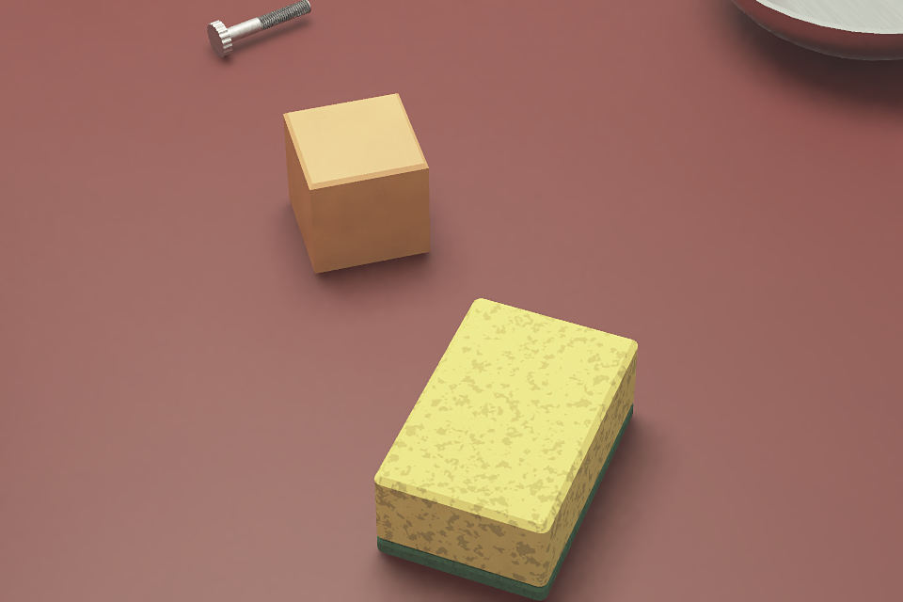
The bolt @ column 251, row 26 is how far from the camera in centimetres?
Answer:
92.9 cm
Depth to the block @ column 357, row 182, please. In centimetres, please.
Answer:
81.2 cm
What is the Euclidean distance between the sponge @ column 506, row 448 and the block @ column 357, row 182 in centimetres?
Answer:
13.1 cm
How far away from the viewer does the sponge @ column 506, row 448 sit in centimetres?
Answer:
72.9 cm
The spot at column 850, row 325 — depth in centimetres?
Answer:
81.8 cm
